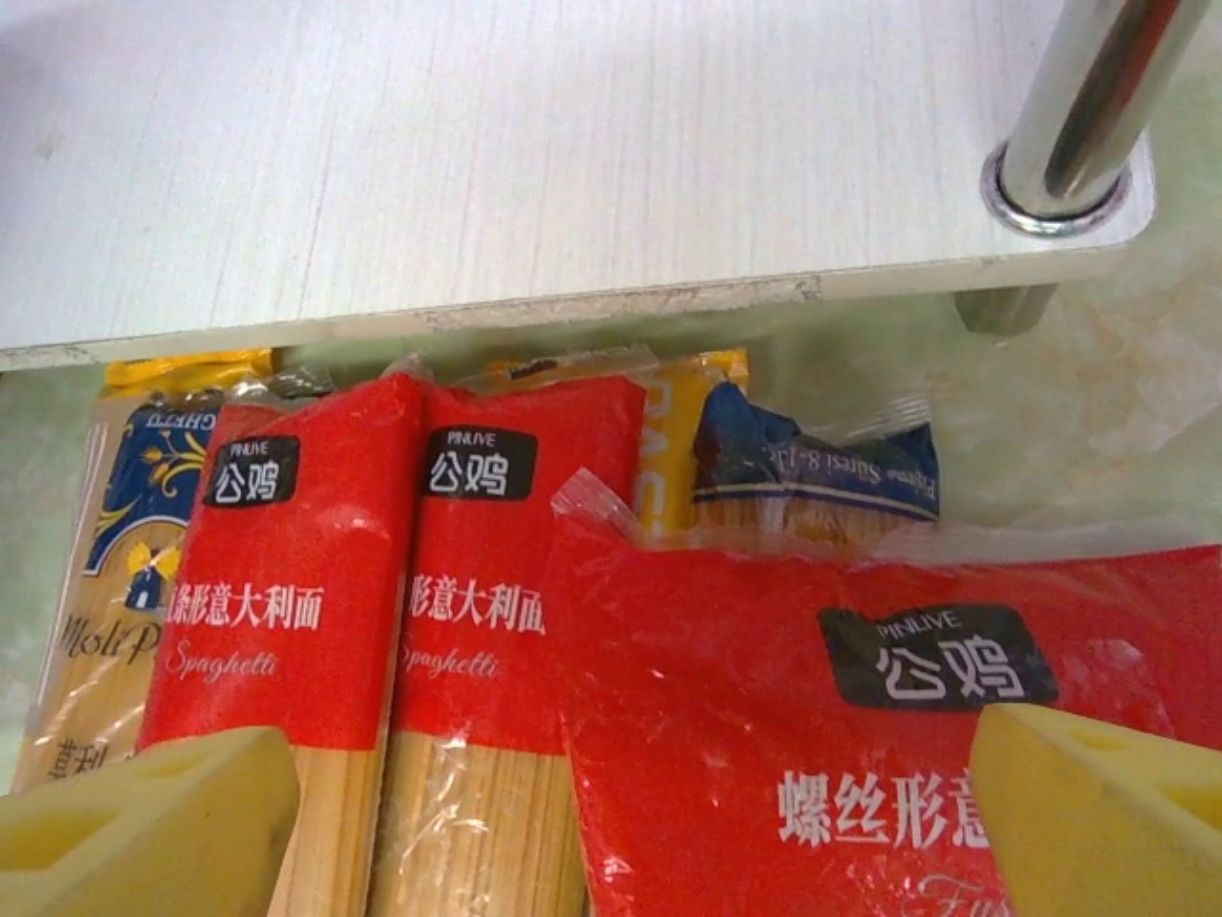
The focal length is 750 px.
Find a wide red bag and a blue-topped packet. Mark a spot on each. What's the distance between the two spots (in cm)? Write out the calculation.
Wide red bag: at (770, 711), depth ≈ 14.7 cm
Blue-topped packet: at (774, 478), depth ≈ 19.8 cm
Offset across the image ≈ 4.6 cm
Depth offset = 19.8 − 14.7 = 5.1 cm
Total distance = √(offset across the image² + depth offset²) = √(4.6² + 5.1²) = 6.9 cm
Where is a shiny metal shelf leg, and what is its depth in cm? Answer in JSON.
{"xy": [1054, 180], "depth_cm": 16.3}
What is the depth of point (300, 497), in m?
0.208
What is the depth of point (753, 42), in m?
0.212
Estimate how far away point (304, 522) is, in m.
0.207
